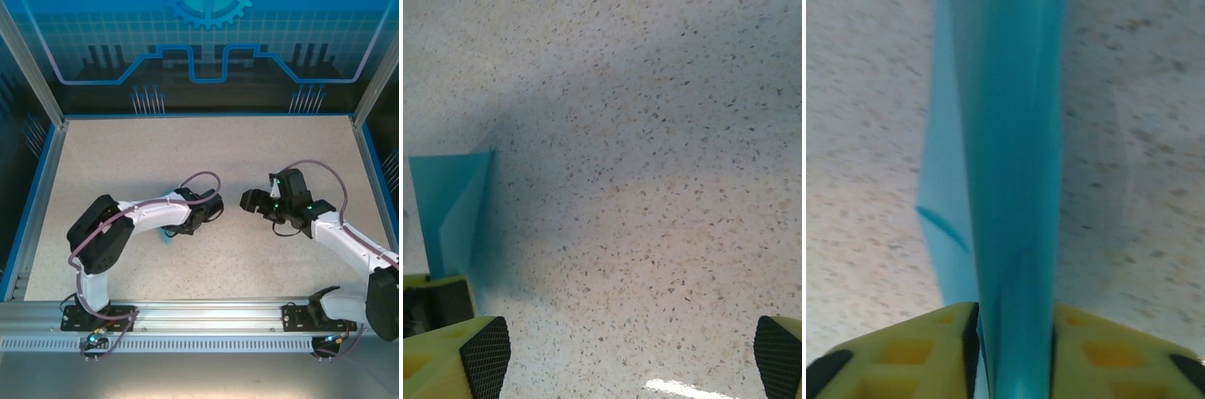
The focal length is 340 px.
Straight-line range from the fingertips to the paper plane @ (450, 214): 252 millimetres.
